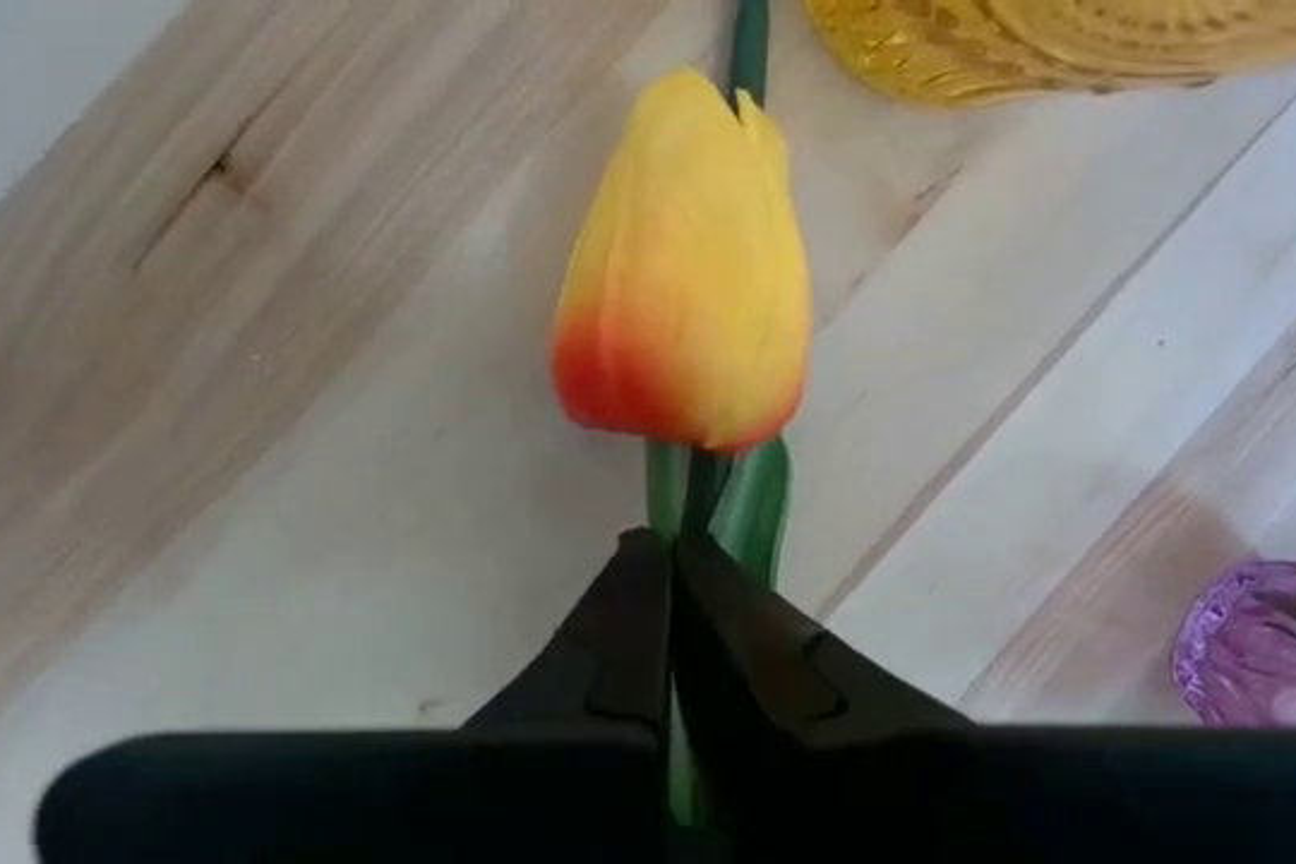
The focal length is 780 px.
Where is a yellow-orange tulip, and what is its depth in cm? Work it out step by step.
Position in the image: (682, 337)
Edge pixels: (662, 440), (727, 103)
Span in the image = √((727 - 662)² + (440 - 103)²) = 343 px
Real span ≈ 4.3 cm
Distance from the camera = focal length × real span / span in the image = 780 × 4.3 / 343 = 9.8 cm
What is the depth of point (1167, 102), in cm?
13.7
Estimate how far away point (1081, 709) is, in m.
0.176
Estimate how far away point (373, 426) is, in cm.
11.0
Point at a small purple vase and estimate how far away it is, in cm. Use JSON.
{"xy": [1263, 644], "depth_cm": 16.3}
